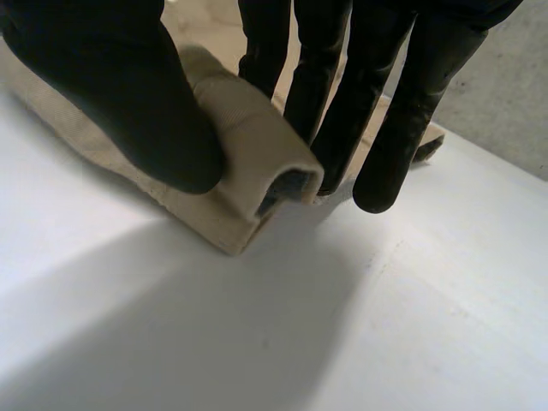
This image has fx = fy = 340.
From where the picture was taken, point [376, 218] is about 216 mm away.
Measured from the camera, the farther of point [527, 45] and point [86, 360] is point [527, 45].
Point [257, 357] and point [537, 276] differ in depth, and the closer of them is point [257, 357].
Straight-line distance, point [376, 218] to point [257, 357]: 134 mm.
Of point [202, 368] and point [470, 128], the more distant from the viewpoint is point [470, 128].
